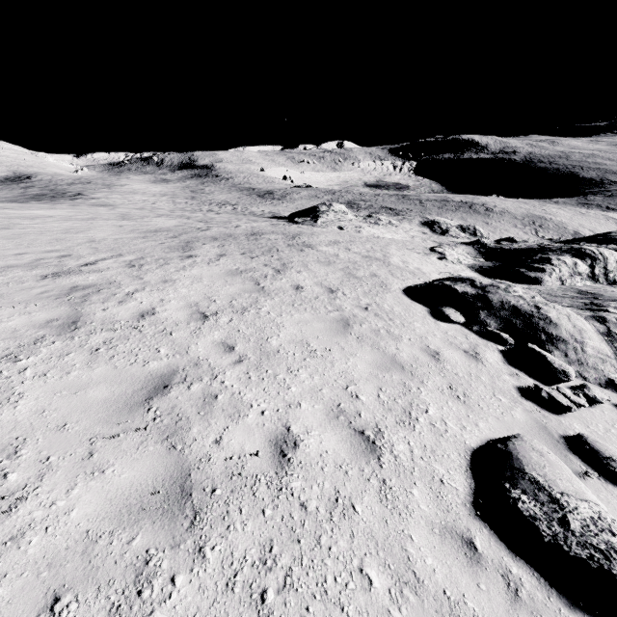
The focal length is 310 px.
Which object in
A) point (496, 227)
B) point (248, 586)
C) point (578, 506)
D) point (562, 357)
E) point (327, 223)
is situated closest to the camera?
point (248, 586)

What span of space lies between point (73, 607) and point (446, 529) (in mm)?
3179

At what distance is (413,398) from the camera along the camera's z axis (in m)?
4.99

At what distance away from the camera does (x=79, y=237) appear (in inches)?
468

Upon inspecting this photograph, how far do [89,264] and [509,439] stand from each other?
10360mm

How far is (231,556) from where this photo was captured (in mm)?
2547

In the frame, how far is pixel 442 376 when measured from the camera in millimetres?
5809

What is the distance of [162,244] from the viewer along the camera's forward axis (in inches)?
486

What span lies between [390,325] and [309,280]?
3328 millimetres

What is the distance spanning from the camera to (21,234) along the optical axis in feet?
36.9

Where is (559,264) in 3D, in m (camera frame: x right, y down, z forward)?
(14.21, -2.48, 17.45)

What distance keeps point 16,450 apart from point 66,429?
41 cm

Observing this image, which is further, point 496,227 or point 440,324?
point 496,227

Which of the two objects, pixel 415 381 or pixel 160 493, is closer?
pixel 160 493

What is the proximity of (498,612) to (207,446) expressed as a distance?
3030 mm

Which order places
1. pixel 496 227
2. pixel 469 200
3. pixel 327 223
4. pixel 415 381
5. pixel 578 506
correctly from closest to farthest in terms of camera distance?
pixel 578 506, pixel 415 381, pixel 327 223, pixel 496 227, pixel 469 200

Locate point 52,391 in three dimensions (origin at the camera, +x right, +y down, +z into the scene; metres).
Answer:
(-3.21, 1.05, 3.87)

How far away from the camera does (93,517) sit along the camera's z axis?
2641 millimetres

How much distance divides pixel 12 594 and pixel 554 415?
23.7ft

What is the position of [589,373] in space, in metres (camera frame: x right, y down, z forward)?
(6.73, 1.56, 7.39)

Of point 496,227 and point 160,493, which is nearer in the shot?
point 160,493

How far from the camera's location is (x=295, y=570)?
2.54 metres

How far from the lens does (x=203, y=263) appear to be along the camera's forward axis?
10094 millimetres
